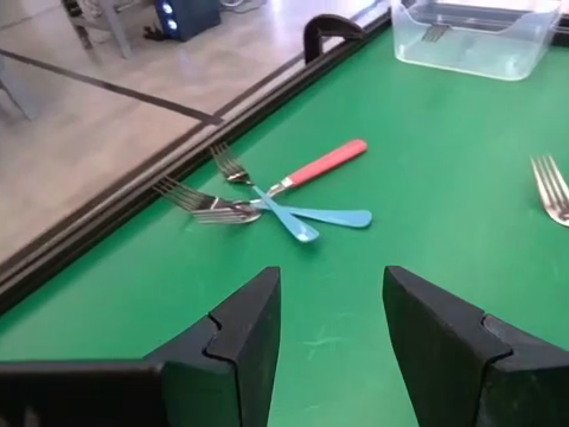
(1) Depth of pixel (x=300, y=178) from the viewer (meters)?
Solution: roughly 0.38 m
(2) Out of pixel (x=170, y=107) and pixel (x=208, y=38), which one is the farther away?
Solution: pixel (x=208, y=38)
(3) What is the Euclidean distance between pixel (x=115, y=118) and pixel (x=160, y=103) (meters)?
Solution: roughly 0.30 m
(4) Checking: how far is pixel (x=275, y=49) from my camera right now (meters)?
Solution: roughly 2.90 m
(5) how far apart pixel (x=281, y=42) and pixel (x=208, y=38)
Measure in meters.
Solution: roughly 0.72 m
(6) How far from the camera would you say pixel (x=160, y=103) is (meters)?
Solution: roughly 2.52 m
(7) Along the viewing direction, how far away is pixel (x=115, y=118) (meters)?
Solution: roughly 2.48 m
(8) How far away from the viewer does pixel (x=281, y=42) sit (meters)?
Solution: roughly 2.98 m
